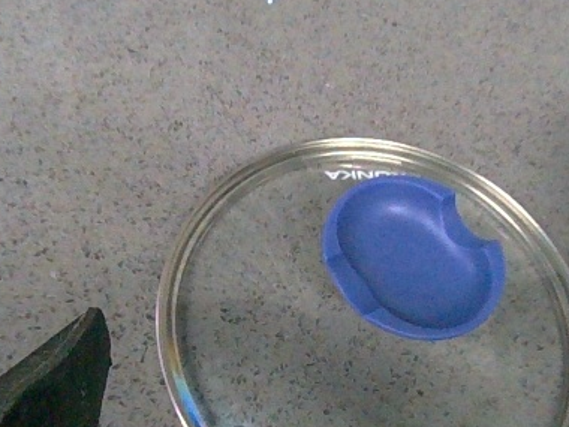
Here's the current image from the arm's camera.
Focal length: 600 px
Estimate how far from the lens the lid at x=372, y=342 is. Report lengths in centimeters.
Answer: 23.2
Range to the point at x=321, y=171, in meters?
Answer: 0.277
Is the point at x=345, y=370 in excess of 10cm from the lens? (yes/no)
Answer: yes
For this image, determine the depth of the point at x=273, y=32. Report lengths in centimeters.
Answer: 33.4
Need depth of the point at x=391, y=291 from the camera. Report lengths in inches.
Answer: 7.6
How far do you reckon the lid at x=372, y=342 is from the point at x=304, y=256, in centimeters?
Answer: 4.5
